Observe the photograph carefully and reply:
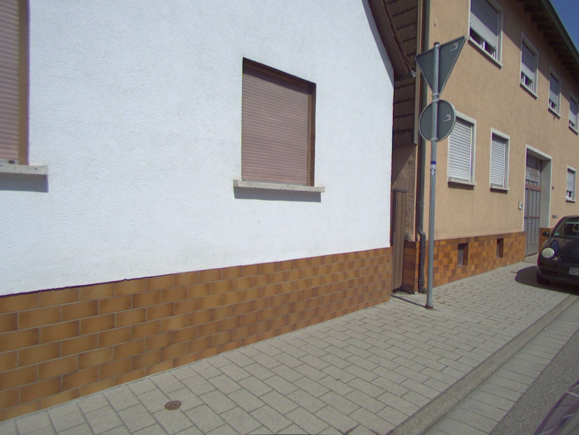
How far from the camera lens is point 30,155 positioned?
244 centimetres

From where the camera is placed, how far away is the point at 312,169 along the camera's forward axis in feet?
14.5

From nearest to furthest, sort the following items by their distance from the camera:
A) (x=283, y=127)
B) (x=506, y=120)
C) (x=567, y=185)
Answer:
(x=283, y=127) → (x=506, y=120) → (x=567, y=185)

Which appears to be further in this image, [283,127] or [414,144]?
[414,144]

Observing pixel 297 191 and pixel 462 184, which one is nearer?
pixel 297 191

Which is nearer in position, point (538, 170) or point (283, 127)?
point (283, 127)

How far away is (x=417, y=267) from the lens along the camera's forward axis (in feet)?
20.3

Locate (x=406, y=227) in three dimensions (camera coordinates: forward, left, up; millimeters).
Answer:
(6303, -2048, -173)

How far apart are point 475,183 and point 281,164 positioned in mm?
5742

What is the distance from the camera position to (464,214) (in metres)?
7.64

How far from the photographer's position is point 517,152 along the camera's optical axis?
32.7ft

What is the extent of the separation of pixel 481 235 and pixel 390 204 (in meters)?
3.78

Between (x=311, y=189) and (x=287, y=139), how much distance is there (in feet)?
2.06

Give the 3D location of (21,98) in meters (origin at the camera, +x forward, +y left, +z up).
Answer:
(2.43, 1.82, 0.77)

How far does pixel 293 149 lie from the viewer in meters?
4.21

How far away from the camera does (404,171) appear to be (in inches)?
252

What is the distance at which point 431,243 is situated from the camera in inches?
255

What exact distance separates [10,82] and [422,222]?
18.7 ft

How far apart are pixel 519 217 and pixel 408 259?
19.9 ft

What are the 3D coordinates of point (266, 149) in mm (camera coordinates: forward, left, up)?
(3926, 259, 711)

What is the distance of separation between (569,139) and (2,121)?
59.4 feet

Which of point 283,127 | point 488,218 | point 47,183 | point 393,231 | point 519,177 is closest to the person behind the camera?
point 47,183

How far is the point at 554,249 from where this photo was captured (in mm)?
7217
